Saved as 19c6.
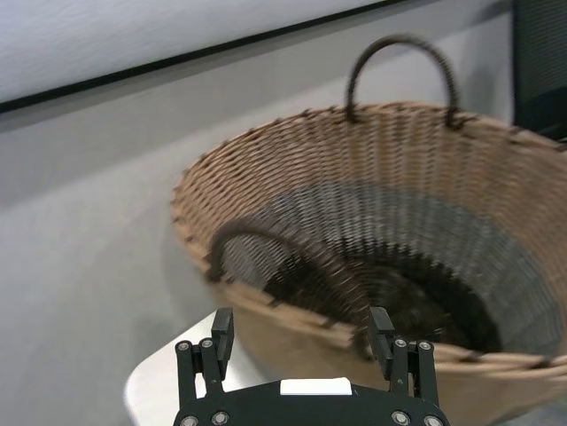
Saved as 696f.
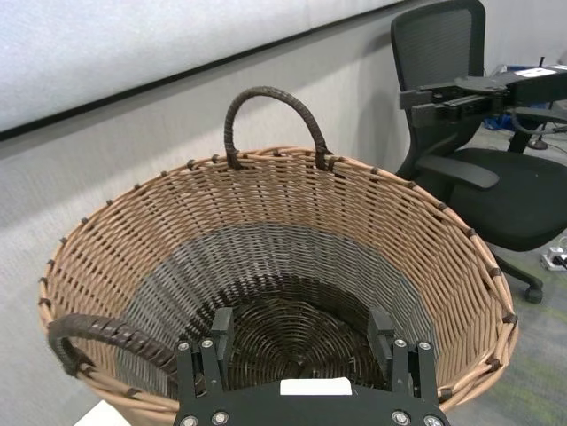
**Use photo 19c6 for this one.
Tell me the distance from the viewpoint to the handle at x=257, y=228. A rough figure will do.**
About 207 millimeters.

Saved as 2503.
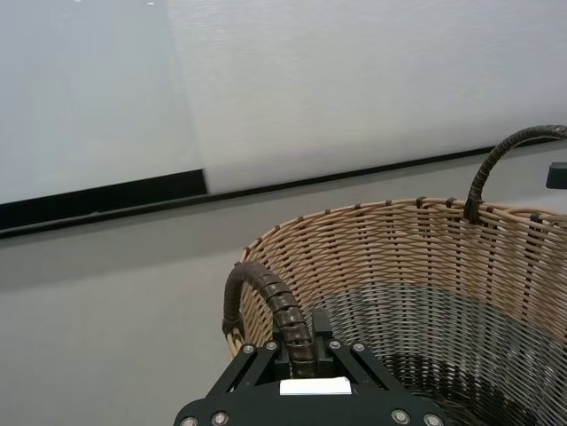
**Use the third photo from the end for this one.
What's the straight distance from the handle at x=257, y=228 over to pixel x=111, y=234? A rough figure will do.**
About 440 millimeters.

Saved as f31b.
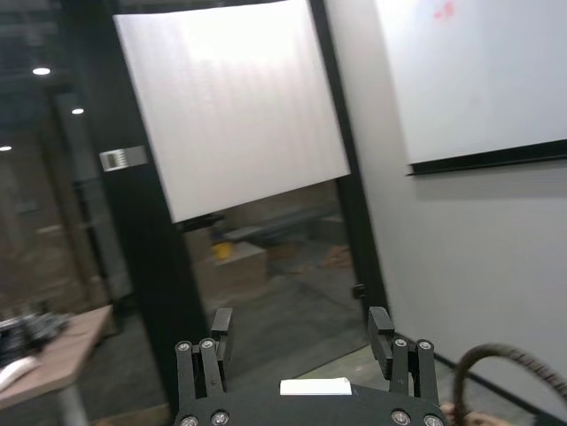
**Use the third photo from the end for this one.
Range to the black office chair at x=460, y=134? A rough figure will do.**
About 1236 millimeters.

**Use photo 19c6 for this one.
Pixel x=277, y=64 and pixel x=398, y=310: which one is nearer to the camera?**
Pixel x=398, y=310.

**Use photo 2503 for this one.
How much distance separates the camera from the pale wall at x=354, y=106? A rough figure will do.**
About 599 millimeters.

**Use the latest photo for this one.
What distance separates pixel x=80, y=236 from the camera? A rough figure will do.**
About 1589 millimeters.

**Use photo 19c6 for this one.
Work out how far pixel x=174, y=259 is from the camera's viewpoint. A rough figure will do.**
About 666 millimeters.

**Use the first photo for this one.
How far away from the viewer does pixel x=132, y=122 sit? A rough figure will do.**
About 511 millimeters.

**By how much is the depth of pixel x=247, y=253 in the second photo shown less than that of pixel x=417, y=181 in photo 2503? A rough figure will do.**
168 millimeters.

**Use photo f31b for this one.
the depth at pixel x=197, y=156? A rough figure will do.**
About 1704 millimeters.

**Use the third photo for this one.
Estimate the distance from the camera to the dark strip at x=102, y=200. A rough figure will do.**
About 498 millimeters.

